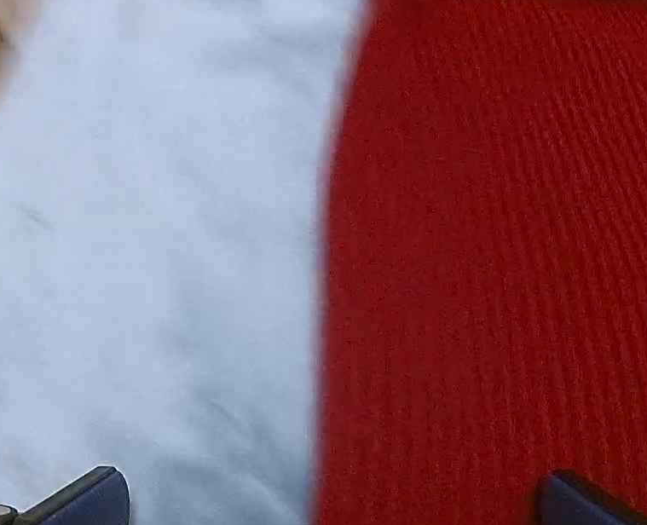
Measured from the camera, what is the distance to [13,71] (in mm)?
292

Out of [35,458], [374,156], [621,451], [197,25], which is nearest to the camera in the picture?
[621,451]

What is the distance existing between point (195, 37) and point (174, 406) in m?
0.175

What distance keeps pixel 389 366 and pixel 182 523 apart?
2.75 inches

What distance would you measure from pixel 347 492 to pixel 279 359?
45mm

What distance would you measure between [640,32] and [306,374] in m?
0.205

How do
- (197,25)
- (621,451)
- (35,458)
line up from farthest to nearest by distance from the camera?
1. (197,25)
2. (35,458)
3. (621,451)

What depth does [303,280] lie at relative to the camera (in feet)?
0.638

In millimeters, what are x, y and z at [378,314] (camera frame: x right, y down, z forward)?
(15, 15, 179)

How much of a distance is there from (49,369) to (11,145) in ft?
0.395

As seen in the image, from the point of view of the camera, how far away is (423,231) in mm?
192

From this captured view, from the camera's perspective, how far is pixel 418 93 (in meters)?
0.224

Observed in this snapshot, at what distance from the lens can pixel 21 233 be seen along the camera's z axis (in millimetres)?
222

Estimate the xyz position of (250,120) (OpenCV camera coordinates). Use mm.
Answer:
(-28, -54, 238)

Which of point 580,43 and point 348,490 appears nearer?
point 348,490

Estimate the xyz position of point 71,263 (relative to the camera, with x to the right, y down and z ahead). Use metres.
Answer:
(-0.088, -0.001, 0.210)

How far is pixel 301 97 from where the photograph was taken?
24.2 centimetres

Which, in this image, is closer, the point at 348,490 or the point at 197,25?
the point at 348,490

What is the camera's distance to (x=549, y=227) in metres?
0.187

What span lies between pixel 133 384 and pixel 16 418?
42 millimetres

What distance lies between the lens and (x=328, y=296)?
187 mm

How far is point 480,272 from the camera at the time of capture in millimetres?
181
